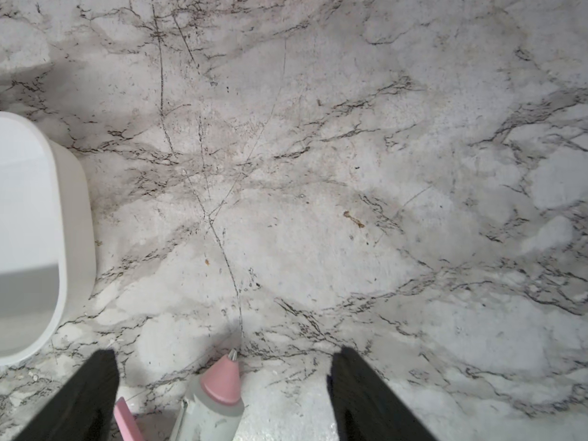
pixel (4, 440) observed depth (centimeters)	23.9
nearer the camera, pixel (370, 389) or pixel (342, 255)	pixel (370, 389)
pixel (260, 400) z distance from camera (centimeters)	26.1
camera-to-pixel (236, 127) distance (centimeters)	26.2
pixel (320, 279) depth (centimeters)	26.7
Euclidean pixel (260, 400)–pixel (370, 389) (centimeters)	20.1
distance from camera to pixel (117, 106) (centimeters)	25.1
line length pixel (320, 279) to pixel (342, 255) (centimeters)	2.5
